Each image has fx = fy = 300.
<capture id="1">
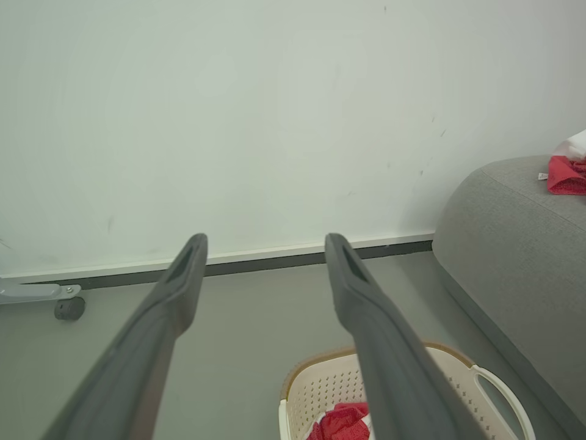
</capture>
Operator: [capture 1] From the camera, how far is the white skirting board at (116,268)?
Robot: roughly 712 mm
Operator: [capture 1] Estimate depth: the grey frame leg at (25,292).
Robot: roughly 602 mm
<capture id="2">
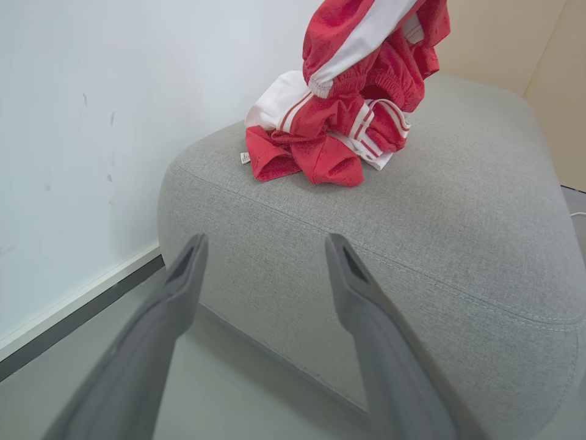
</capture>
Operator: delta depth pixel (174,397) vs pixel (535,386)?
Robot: roughly 168 mm
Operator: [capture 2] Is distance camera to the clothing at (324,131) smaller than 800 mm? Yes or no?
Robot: yes
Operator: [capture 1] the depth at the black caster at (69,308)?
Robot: roughly 625 mm
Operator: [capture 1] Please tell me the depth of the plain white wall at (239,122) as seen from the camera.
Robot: roughly 617 mm
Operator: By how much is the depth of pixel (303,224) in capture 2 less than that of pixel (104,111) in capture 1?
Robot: 198 mm
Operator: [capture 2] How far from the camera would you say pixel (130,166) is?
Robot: roughly 515 mm
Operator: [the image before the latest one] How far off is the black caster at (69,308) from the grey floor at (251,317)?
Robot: roughly 426 mm
